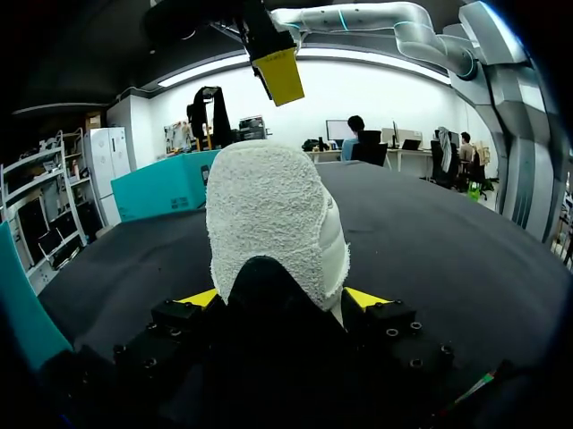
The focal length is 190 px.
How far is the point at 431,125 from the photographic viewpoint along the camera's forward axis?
270.3 centimetres

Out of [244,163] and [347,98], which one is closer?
[244,163]

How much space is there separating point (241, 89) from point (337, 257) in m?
3.472

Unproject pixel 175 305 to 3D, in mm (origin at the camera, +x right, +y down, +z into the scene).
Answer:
(-50, 39, 70)

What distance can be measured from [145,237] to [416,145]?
3.619 metres

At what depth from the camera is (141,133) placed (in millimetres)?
2473

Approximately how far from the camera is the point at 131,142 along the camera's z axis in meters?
2.289

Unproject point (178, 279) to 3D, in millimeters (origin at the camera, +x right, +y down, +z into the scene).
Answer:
(-116, 66, 176)

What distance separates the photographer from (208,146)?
2.426 meters

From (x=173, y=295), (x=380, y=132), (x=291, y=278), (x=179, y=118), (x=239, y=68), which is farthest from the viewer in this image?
(x=179, y=118)

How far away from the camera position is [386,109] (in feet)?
8.822

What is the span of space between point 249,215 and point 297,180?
2.7 centimetres

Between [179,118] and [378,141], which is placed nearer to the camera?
[378,141]

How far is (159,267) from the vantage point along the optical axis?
7.81 inches

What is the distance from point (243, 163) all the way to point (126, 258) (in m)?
0.292

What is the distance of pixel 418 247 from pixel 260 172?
19.6 cm

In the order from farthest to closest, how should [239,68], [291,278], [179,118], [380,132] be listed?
[179,118]
[239,68]
[380,132]
[291,278]

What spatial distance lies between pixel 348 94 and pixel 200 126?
8.110 feet

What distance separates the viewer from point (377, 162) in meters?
2.092

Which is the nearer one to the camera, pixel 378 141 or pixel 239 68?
pixel 378 141

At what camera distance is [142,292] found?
15.2 centimetres

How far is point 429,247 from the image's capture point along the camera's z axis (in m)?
0.170

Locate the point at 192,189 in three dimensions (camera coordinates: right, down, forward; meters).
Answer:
(-0.224, -0.072, 0.420)
